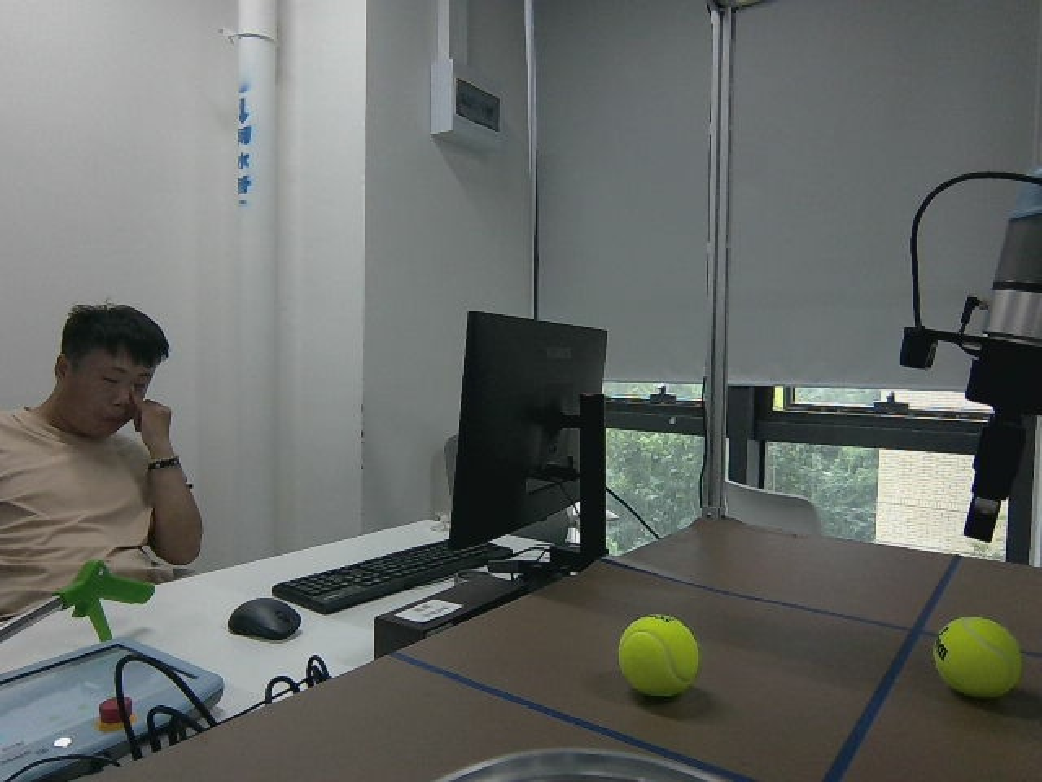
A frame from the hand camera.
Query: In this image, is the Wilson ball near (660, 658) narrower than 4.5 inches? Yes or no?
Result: Yes.
